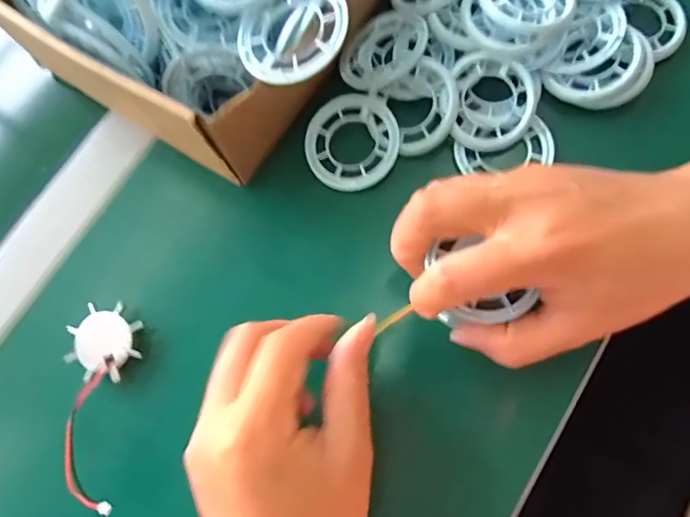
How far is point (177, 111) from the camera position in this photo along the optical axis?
0.779 feet

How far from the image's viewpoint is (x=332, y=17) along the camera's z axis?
237mm

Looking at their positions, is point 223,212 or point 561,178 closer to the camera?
point 561,178

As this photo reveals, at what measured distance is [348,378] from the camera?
0.699 ft

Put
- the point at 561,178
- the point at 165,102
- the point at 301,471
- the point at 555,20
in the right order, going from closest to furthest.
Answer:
the point at 301,471 < the point at 561,178 < the point at 165,102 < the point at 555,20

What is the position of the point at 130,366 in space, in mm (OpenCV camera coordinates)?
(-124, 62, 276)

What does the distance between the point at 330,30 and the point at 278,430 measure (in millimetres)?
187

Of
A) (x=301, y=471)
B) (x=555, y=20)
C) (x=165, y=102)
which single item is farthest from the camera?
(x=555, y=20)

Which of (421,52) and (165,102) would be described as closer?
(165,102)

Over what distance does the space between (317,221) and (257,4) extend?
120 mm

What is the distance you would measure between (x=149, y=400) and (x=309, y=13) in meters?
0.23

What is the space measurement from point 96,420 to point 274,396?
14.1cm

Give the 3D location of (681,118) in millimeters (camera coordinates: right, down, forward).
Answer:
(206, -86, 293)

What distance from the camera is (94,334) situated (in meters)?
0.27

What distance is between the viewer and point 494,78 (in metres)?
0.29

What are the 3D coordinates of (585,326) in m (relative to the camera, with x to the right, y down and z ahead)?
(0.106, 0.030, 0.209)

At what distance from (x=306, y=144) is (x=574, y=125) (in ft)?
0.56

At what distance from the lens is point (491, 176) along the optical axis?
22.6 cm

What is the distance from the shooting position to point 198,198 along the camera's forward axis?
0.30m

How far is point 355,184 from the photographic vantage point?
0.29 meters

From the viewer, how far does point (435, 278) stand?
0.657 feet

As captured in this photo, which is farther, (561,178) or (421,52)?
(421,52)
